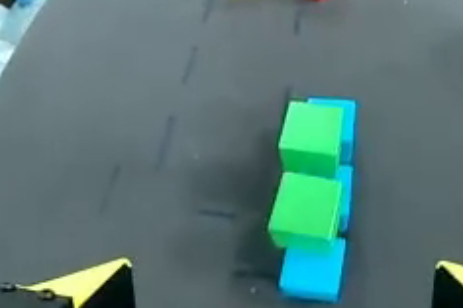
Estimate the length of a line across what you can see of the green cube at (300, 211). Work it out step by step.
Physical span ~ 3.1 cm
Edges: (272, 208), (339, 216)
Span in pixels = sqrt((339 - 272)**2 + (216 - 208)**2) = 67 px
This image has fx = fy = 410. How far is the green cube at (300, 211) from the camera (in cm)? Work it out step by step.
Depth = focal length * physical span / span in pixels = 410 * 3.1 / 67 = 19.0 cm
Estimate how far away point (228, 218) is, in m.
0.25
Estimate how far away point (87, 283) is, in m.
0.09
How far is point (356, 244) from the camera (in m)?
0.24
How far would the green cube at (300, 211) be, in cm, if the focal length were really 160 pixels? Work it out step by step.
Depth = focal length * physical span / span in pixels = 160 * 3.1 / 67 = 7.4 cm
